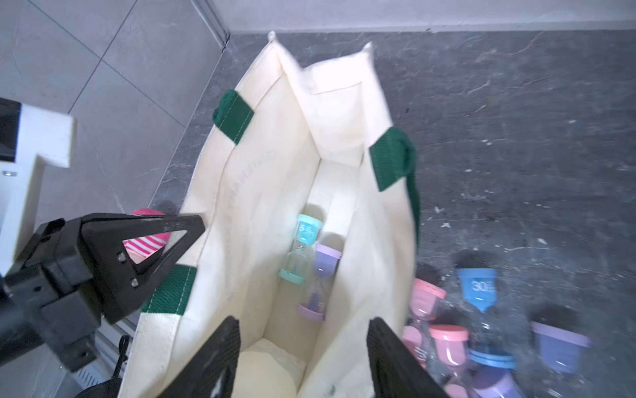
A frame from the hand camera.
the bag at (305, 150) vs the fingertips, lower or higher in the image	Higher.
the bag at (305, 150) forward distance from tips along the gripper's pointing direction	275 millimetres.
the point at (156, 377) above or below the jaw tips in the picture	Below.
